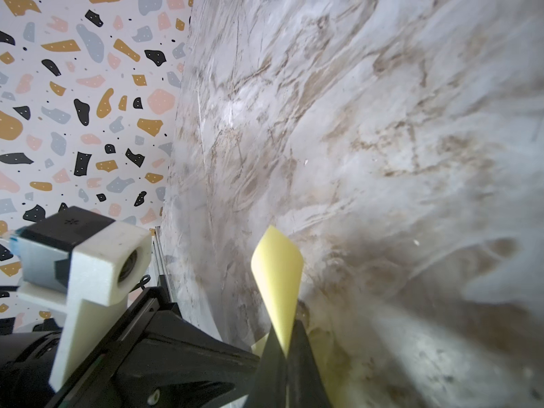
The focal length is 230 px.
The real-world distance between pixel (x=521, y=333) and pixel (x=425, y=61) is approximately nine centimetres.
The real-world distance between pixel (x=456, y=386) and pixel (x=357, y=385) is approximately four centimetres.
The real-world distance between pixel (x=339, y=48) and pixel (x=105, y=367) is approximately twenty-one centimetres.
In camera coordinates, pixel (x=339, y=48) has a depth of twelve centimetres.
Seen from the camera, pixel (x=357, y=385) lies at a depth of ten centimetres.
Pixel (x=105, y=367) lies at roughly fourteen centimetres from the camera.
